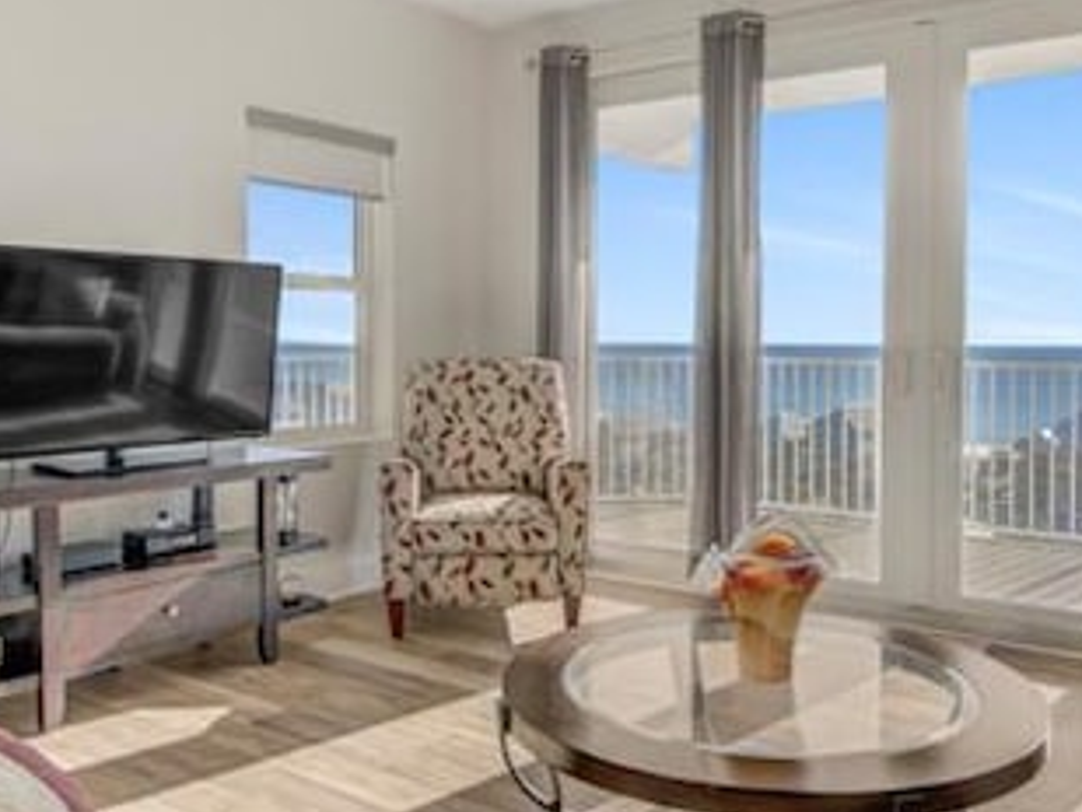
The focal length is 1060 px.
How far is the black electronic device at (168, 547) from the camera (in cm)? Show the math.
Opposite edges: (120, 552), (217, 540)
Actual span ~ 33.0 cm
Span in pixels = sqrt((217 - 120)**2 + (552 - 540)**2) = 98 px
Distance = focal length * actual span / span in pixels = 1060 * 33.0 / 98 = 356.9 cm
